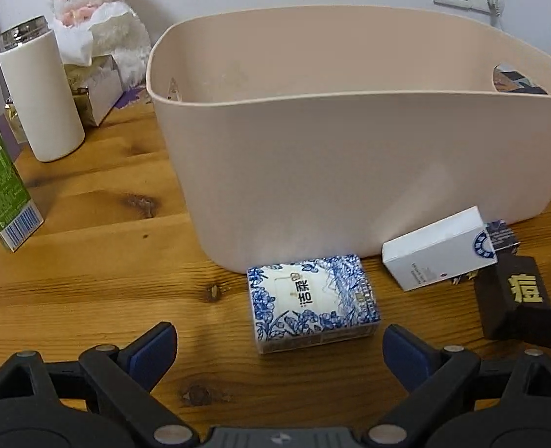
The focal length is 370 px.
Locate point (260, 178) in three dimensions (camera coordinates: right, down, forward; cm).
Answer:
(-0.7, -2.0, 15.7)

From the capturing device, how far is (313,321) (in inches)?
6.78

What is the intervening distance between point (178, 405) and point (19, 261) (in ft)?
0.60

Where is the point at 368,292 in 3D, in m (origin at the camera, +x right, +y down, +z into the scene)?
(0.048, 0.035, 0.182)

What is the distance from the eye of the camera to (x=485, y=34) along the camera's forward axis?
0.913 ft

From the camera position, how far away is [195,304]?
209 mm

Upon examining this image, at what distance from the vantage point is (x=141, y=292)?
21.5cm

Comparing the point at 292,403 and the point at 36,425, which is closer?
the point at 36,425

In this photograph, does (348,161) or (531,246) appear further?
(531,246)

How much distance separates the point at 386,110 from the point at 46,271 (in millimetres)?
245

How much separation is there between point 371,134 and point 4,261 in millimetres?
286

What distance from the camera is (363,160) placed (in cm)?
15.6

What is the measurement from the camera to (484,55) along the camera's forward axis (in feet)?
0.95

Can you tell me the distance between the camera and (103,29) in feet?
1.27

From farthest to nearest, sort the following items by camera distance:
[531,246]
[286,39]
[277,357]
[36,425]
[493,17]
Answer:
[493,17], [286,39], [531,246], [277,357], [36,425]

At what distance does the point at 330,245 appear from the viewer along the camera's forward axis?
0.648ft

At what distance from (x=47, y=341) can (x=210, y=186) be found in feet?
0.48

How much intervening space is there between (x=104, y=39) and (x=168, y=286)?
369 mm

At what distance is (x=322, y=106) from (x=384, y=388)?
0.447ft

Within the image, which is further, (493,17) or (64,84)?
(493,17)

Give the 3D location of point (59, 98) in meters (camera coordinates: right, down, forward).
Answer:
(-0.222, -0.131, 0.313)

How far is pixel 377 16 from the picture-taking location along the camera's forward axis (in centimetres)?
29.3

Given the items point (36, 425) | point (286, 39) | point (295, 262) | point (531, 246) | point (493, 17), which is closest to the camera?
point (36, 425)
